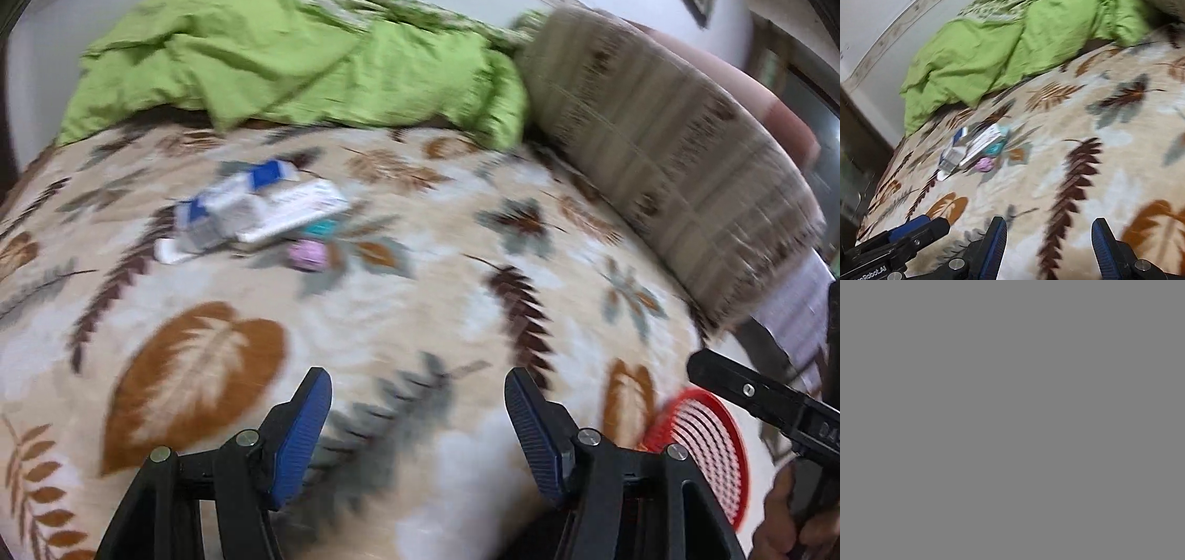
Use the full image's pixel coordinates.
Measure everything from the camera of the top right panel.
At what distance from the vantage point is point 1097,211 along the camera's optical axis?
0.731 feet

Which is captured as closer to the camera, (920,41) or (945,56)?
(945,56)

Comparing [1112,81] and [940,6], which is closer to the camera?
[1112,81]

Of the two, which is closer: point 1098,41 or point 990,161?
point 990,161

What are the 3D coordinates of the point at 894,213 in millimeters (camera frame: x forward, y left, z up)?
(518, 335, -187)

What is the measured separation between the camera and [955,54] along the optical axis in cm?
71.1

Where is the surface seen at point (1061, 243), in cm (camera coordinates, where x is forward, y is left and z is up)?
(22.1, -5.3, -11.7)

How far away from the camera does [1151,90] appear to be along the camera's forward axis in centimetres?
33.6

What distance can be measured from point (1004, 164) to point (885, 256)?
0.285 m

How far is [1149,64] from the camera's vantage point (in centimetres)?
40.0

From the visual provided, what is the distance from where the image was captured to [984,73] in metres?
0.705

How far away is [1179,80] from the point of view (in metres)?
0.313

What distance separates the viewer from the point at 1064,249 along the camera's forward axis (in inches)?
8.50

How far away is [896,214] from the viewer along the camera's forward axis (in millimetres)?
502

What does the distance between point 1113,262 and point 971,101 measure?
2.307 ft

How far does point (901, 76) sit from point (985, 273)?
129.1 centimetres

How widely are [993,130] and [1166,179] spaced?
1.134 feet
